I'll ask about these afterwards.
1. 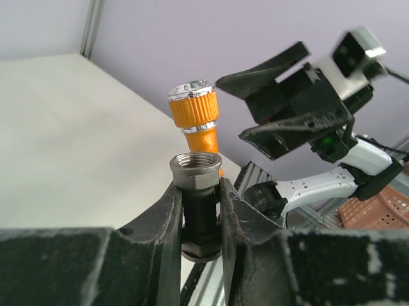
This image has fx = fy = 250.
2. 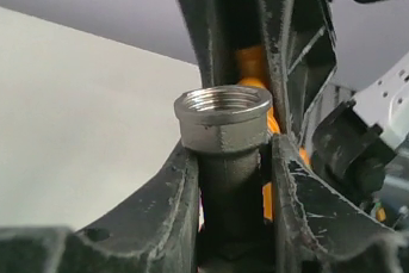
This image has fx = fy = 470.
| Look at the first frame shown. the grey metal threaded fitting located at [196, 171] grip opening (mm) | 22 |
